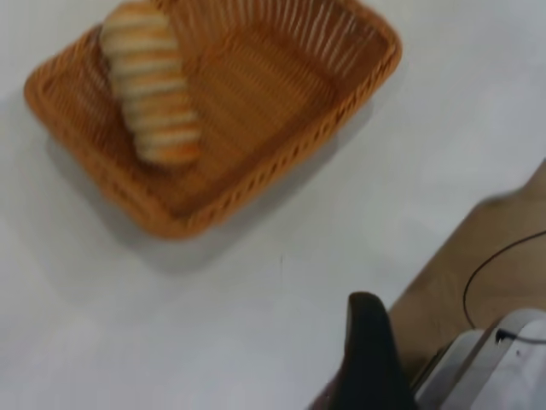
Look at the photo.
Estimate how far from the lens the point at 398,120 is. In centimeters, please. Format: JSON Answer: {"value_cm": 49.6}
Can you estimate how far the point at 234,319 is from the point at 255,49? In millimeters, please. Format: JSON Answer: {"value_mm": 267}
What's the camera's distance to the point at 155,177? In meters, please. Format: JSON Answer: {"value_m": 0.438}
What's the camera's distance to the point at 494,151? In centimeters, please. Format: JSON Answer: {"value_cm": 48.7}
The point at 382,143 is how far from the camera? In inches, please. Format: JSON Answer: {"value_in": 18.9}
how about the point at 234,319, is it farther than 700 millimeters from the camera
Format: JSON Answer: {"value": false}
